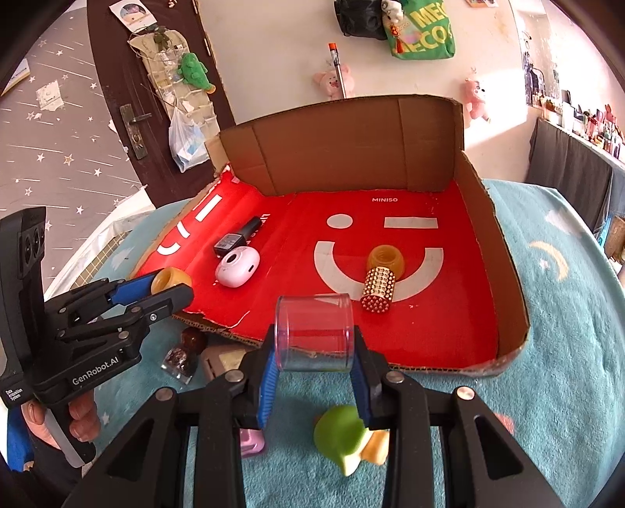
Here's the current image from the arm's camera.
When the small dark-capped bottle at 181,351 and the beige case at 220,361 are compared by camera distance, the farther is the small dark-capped bottle.
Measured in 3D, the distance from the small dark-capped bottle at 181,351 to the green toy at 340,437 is 6.2 inches.
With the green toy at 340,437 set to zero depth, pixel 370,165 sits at 7.5 inches.
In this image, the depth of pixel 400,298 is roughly 7.7 inches.
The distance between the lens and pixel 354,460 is 4.0 inches.
